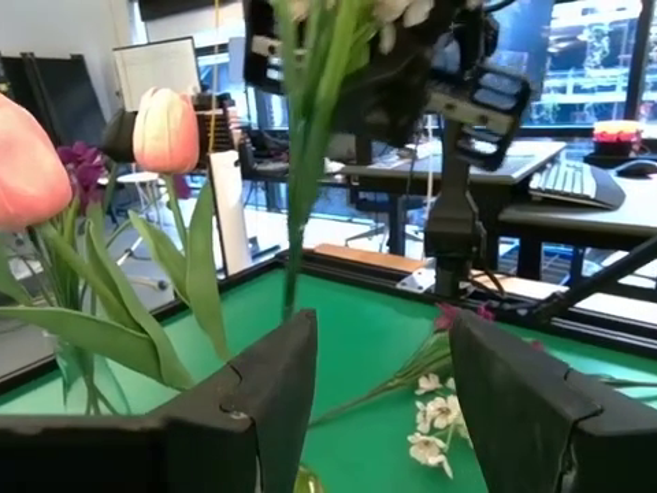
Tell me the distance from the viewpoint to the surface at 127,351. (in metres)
0.19
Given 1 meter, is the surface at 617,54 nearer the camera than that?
no
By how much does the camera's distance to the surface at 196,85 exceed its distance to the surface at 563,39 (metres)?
1.06
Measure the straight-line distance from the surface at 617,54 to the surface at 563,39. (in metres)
0.35
